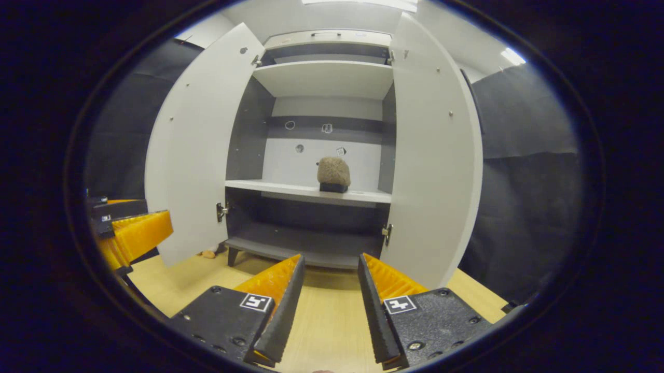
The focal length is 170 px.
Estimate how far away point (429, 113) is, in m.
0.200
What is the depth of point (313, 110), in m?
0.619
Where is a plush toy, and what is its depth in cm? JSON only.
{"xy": [333, 167], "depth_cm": 33.1}
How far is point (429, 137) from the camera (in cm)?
20.9
